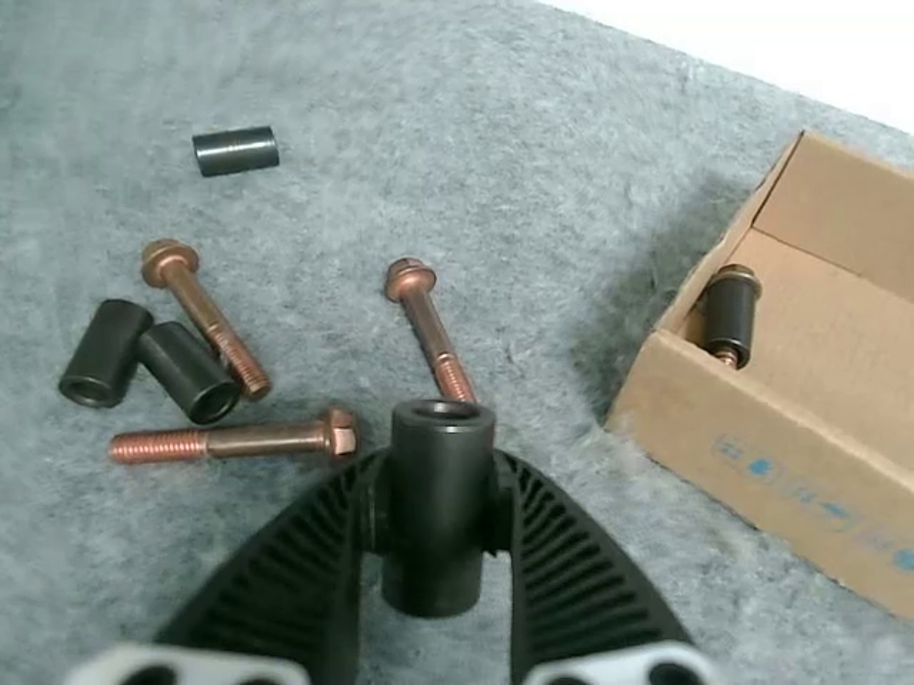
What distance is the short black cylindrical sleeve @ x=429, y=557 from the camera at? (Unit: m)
about 0.119 m
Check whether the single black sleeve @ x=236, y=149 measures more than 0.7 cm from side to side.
yes
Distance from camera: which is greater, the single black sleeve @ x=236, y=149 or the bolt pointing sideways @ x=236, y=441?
the single black sleeve
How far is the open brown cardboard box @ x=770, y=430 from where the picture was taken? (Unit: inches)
about 6.9 in
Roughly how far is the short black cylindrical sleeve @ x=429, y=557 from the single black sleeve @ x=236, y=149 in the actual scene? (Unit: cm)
about 22.4 cm
